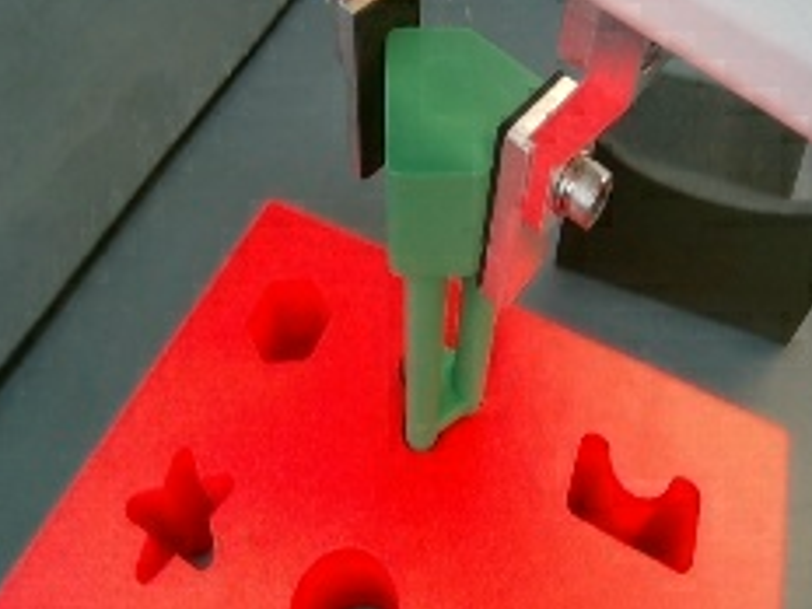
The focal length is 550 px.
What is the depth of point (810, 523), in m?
0.22
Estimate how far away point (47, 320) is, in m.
0.30
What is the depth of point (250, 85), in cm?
39.4
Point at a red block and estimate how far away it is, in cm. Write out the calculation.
Pixel: (589, 565)
Edge pixels: (78, 483), (782, 483)
Size in the image = 782 − 78 = 704 px
Real size ≈ 24.5 cm
Distance = focal length × real size ÷ size in the image = 550 × 24.5 ÷ 704 = 19.1 cm
